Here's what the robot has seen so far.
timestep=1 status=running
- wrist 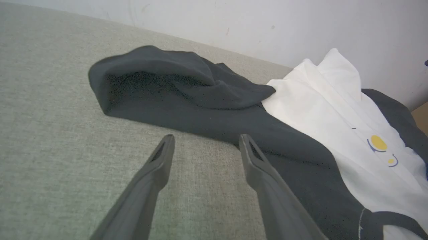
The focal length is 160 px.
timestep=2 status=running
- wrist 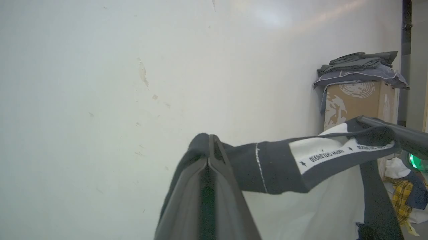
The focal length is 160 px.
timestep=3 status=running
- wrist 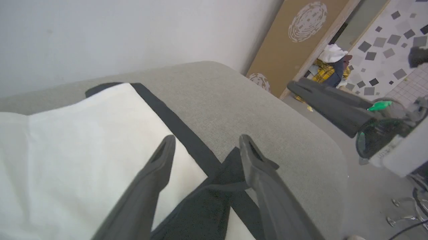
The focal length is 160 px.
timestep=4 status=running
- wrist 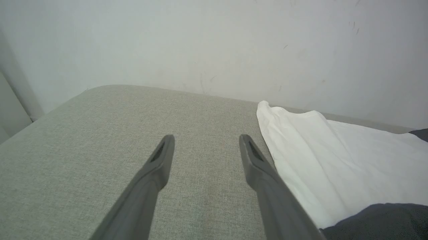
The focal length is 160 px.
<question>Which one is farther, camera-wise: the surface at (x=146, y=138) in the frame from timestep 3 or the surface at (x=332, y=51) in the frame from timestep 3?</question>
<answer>The surface at (x=332, y=51) in the frame from timestep 3.</answer>
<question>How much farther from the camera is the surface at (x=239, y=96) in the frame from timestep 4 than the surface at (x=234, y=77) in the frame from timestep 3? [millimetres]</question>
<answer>118 millimetres.</answer>
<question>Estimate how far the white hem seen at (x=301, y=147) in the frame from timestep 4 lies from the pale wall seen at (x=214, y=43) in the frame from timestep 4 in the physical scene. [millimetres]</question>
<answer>376 millimetres.</answer>
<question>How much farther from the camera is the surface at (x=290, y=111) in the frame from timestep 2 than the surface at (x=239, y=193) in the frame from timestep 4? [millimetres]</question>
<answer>667 millimetres.</answer>
